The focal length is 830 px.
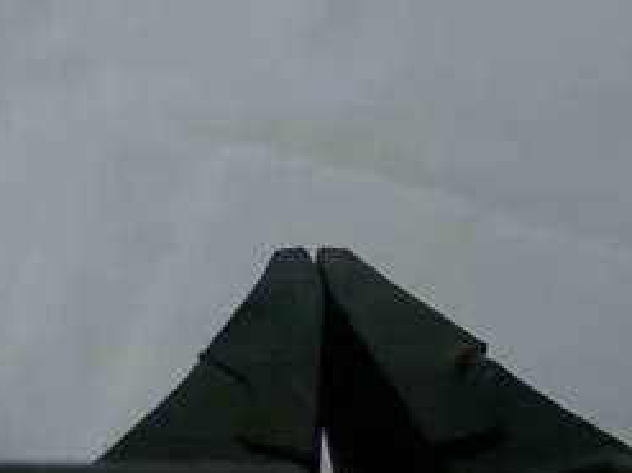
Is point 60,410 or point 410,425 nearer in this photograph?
point 410,425

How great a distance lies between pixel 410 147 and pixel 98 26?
98 millimetres

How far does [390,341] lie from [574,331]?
0.347ft

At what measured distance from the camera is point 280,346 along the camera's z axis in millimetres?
77

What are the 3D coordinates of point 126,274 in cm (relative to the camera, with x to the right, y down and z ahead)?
(-4.5, 0.9, 19.2)

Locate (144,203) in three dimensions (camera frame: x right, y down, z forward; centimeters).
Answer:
(-4.2, -0.8, 20.0)

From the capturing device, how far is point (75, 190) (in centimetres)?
20.4

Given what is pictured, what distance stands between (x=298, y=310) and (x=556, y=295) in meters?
0.106

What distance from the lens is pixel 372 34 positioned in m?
0.216

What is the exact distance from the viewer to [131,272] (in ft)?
0.629

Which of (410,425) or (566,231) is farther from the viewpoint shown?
(566,231)

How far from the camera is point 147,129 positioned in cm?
21.0

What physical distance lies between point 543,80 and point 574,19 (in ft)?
0.070

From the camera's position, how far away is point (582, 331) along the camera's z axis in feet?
0.574

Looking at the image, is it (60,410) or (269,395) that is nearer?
(269,395)

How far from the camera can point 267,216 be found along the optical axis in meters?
0.195

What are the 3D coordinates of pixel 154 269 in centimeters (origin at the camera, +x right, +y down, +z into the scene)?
(-3.8, 0.8, 19.1)

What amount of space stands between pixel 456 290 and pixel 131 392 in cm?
7.3

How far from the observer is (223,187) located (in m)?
0.200

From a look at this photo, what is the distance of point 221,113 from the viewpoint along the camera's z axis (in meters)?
0.210

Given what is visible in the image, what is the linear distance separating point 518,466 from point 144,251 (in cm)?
14.6
